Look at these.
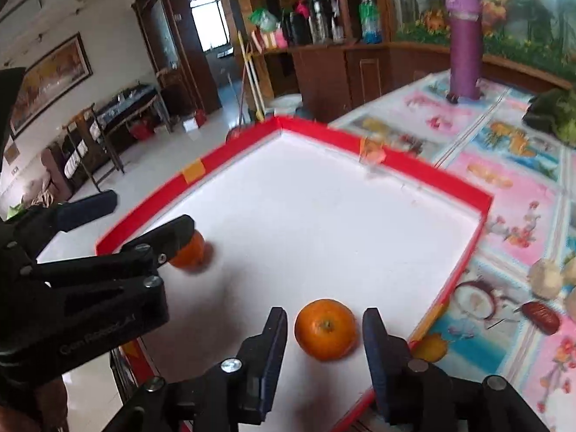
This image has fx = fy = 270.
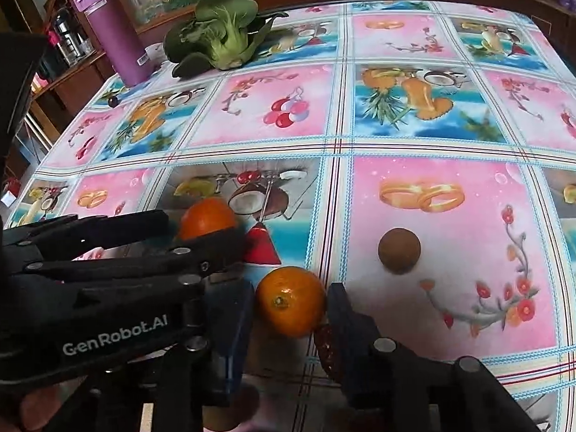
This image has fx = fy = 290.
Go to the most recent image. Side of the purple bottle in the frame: left.
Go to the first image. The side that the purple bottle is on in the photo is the right.
